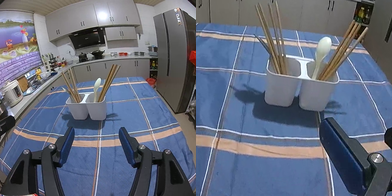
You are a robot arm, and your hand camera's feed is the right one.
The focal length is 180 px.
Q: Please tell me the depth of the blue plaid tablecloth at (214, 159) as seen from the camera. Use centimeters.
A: 28.5
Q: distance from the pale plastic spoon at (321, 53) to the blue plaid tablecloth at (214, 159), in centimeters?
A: 30.6
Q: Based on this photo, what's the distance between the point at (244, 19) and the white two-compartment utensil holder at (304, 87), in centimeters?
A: 206.2
